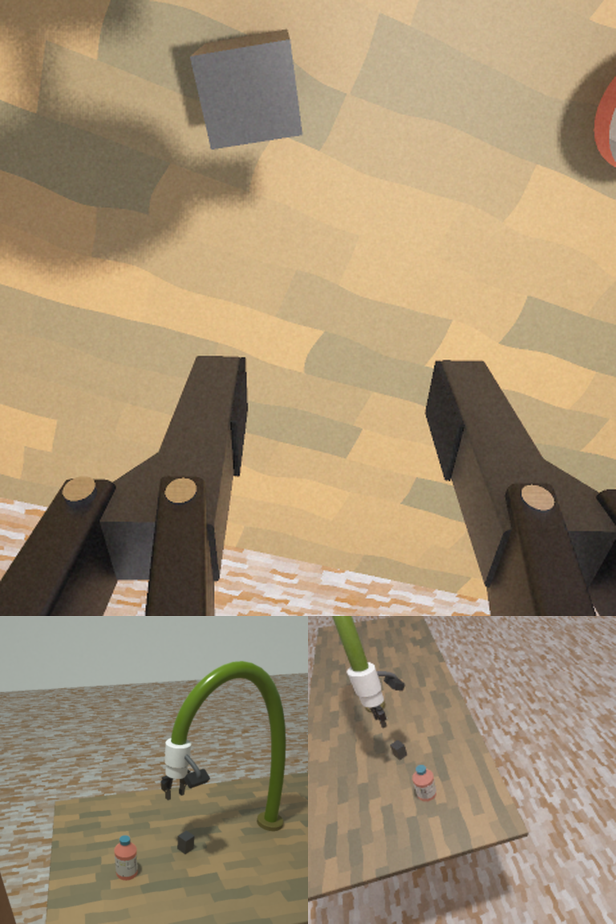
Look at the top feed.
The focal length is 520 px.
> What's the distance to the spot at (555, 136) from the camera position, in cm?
Roughly 28.6 centimeters
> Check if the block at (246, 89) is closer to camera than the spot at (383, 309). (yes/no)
Yes
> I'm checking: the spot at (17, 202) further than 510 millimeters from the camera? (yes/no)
No
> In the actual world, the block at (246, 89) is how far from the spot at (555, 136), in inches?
Roughly 6.8 inches
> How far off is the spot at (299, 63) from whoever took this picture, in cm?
Roughly 26.0 centimeters
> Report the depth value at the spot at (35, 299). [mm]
Roughly 319 millimeters
